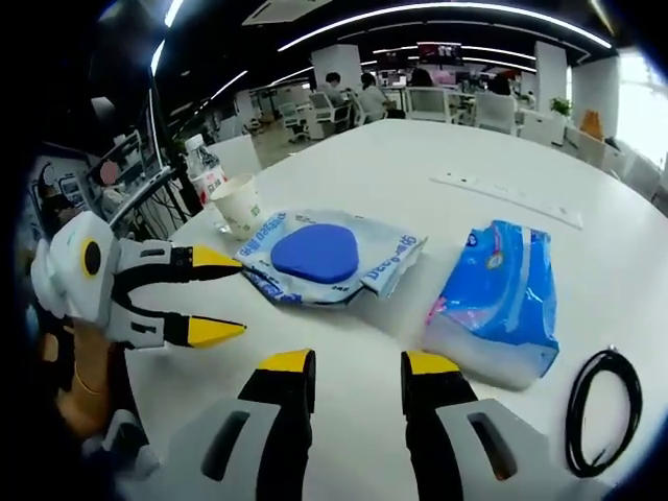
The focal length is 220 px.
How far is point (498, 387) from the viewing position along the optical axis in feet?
0.385

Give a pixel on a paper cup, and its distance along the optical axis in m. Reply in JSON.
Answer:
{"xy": [240, 206], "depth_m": 0.277}

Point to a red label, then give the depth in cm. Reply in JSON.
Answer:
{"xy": [204, 172], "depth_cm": 27.6}

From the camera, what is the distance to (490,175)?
35.6 centimetres

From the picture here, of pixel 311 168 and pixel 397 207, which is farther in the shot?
pixel 311 168

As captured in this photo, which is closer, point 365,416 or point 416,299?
point 365,416

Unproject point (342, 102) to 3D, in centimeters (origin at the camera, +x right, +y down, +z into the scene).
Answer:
(-14.7, -220.7, 268.0)

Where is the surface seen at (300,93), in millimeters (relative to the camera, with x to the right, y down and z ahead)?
(-1317, -3997, 4324)

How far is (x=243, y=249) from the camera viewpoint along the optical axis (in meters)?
0.262

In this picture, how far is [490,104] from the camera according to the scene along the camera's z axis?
1620 mm

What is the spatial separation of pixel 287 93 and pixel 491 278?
607.0 cm

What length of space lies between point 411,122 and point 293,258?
87.5 cm

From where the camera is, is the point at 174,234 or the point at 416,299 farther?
the point at 174,234

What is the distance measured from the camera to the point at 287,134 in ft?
13.726

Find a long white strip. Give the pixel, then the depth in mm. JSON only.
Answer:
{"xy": [511, 198], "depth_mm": 290}

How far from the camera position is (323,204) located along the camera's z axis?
0.354 m

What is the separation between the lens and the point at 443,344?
0.465 ft

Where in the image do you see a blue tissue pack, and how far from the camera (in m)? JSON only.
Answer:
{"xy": [496, 297], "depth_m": 0.126}

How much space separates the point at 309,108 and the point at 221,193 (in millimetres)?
3524

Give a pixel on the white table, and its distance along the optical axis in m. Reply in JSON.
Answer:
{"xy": [491, 157], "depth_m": 0.435}

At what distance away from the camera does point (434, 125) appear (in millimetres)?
738

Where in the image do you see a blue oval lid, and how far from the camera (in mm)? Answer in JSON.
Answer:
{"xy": [318, 256], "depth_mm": 226}

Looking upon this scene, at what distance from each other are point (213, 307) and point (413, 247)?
238 mm
